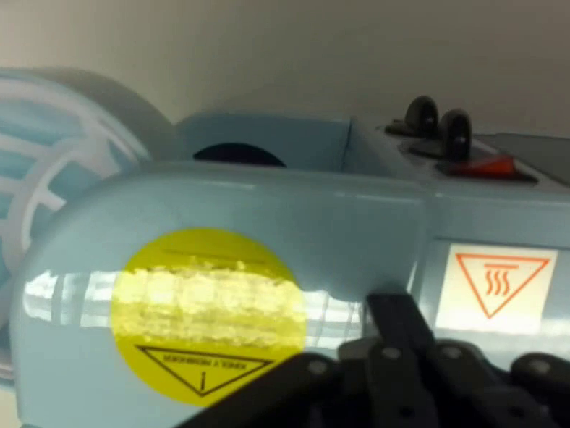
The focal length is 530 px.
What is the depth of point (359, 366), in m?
0.131
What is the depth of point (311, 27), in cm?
32.9
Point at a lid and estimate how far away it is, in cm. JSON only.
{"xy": [229, 198], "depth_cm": 15.9}
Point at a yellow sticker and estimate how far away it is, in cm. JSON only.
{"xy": [207, 311], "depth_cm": 17.3}
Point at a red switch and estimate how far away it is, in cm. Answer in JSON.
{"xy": [498, 168], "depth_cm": 17.8}
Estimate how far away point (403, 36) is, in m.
0.332
